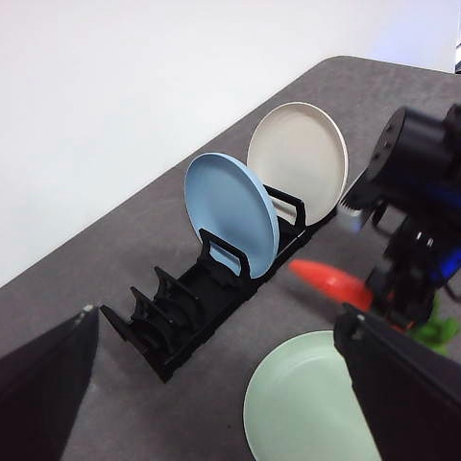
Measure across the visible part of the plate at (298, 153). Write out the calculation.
Physical size ≈ 14.9 cm
Opposite edges: (275, 187), (335, 124)
Size in pixels = √((335 - 275)² + (187 - 124)²) = 87 px
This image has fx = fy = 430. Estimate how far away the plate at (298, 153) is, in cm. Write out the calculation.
Depth = focal length · physical size / size in pixels = 430 · 14.9 / 87 = 73.6 cm
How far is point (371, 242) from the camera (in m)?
0.686
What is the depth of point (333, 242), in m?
0.706
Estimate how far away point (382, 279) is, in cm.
44.6
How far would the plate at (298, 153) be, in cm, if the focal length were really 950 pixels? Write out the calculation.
Depth = focal length · physical size / size in pixels = 950 · 14.9 / 87 = 162.7 cm
